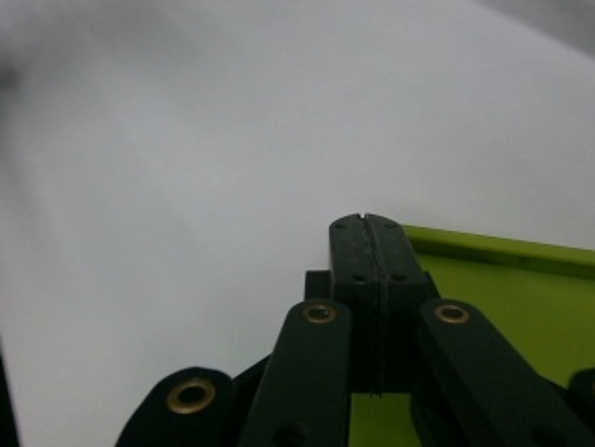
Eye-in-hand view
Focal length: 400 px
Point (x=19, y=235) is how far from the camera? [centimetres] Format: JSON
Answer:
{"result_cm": 17.1}
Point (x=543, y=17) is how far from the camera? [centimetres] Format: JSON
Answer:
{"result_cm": 14.0}
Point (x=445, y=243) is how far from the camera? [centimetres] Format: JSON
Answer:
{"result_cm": 9.8}
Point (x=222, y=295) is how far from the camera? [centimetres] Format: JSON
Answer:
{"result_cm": 13.0}
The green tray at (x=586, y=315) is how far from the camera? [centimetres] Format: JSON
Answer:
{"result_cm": 8.2}
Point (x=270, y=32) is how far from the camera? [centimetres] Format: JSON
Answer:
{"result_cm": 18.3}
